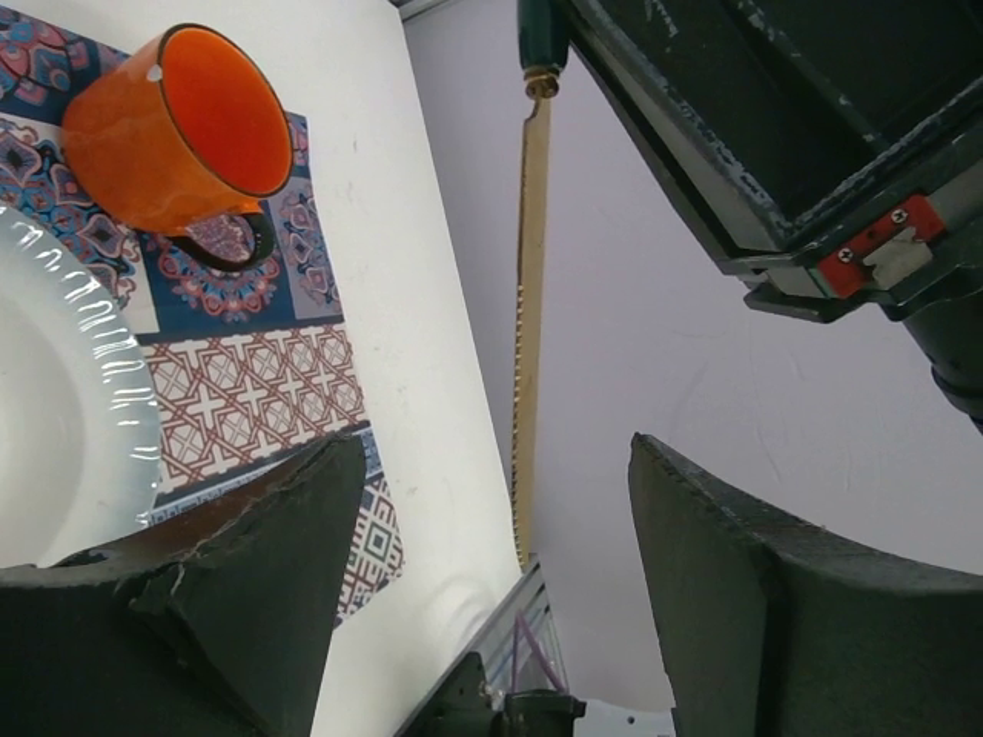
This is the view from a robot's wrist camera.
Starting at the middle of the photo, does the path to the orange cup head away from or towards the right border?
away from
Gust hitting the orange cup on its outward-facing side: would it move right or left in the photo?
right
